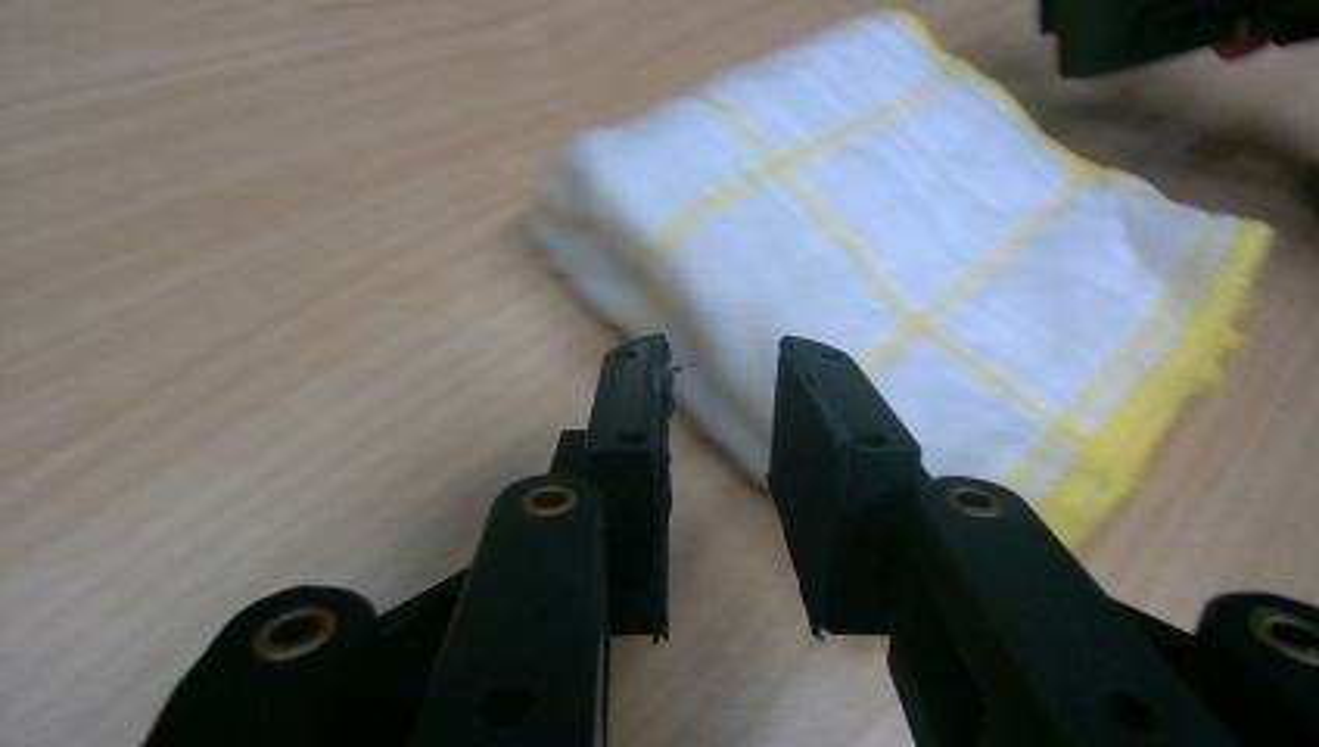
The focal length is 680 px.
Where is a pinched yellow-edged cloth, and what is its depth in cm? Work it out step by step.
Position in the image: (841, 203)
Endpoints: (630, 125), (1157, 438)
Apparent size = √((1157 - 630)² + (438 - 125)²) = 613 px
Real size ≈ 13.2 cm
Distance from the camera = focal length · real size / apparent size = 680 · 13.2 / 613 = 14.6 cm
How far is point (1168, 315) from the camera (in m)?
0.151
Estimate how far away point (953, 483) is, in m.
0.071
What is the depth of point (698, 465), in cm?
13.8
